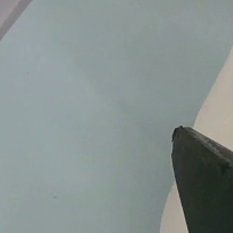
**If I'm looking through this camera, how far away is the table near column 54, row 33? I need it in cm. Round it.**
About 60 centimeters

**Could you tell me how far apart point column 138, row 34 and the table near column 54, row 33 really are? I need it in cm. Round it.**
About 13 centimeters

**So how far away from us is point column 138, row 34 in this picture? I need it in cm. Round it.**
About 54 centimeters

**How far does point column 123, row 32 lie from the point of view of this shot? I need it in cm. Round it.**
About 55 centimeters

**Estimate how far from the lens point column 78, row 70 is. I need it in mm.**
About 568 millimeters

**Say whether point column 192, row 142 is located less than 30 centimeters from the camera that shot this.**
Yep

